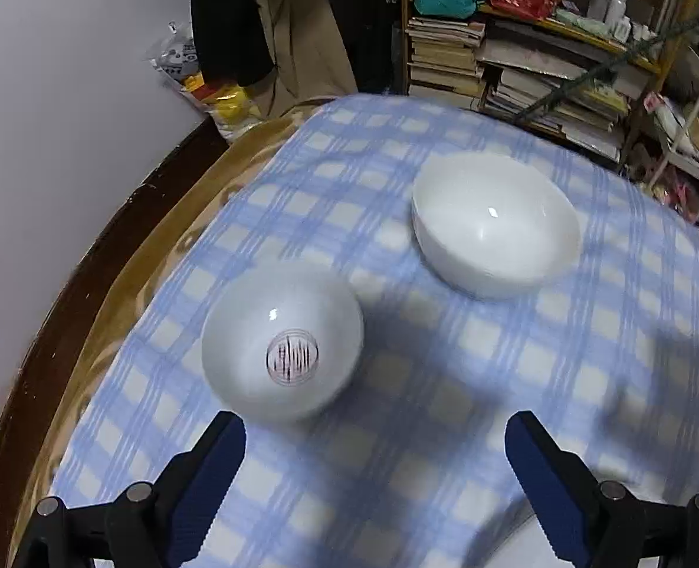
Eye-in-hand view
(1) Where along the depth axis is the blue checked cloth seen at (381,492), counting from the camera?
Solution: 21.7 cm
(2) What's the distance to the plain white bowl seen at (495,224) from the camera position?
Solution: 30.3 cm
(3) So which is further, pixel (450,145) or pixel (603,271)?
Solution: Pixel (450,145)
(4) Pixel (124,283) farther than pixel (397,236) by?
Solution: 13.7 cm
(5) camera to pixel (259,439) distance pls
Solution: 24.5 cm
